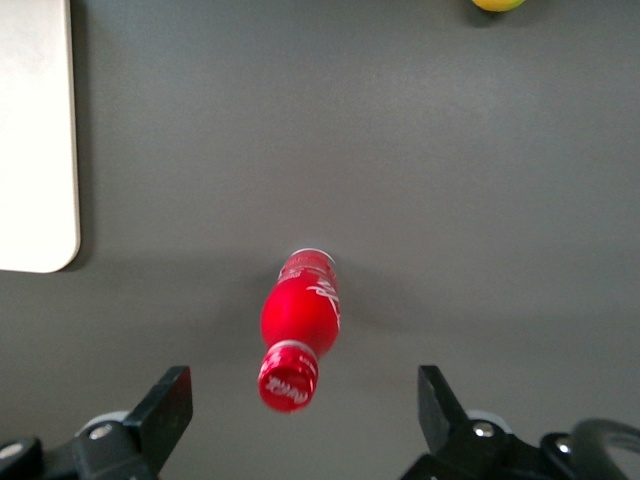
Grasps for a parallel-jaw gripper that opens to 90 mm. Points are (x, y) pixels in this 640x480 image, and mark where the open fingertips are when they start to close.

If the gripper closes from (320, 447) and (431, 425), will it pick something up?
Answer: No

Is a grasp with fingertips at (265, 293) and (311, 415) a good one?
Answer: Yes

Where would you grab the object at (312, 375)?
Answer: [[249, 334], [342, 351]]

